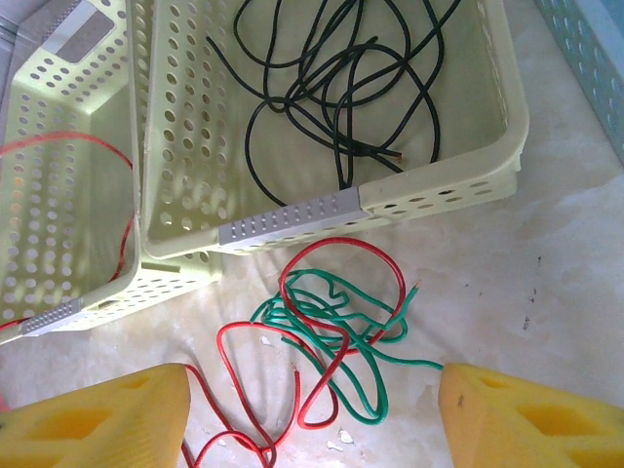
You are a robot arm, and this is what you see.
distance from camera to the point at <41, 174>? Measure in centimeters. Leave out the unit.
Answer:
40.1
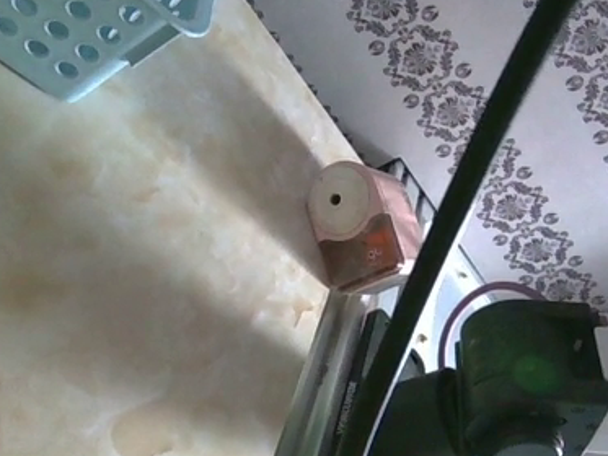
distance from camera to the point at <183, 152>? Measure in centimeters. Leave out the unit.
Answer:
37.8
